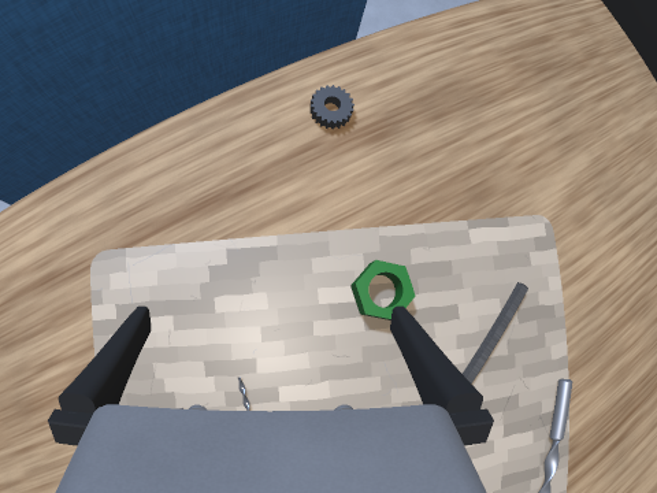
The end effector points straight at the drill bit @ <557, 430> after shifting 195 mm to the right and 118 mm down.
Straight-line range from the fingertips to the nut: 119 mm.
Relative to my fingers, the driver bit @ <496, 332> is on my right.
Lining the jaws up with the gear requires a translation of 36 mm to the right and 69 mm up.
Relative to where the gripper currently aims, the surface at <613, 148> lies 284 mm to the right and 62 mm up.
From the hand's current position, the surface at <33, 200> is to the left.
